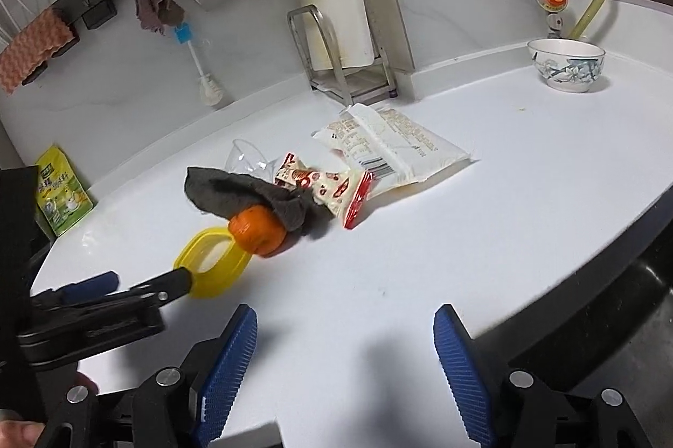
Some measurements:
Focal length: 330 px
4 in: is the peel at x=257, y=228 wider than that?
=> Nope
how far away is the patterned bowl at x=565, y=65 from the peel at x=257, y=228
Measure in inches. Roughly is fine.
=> 16 in
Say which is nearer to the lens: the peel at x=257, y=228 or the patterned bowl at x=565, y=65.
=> The peel
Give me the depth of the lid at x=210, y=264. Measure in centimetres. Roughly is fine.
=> 27 cm
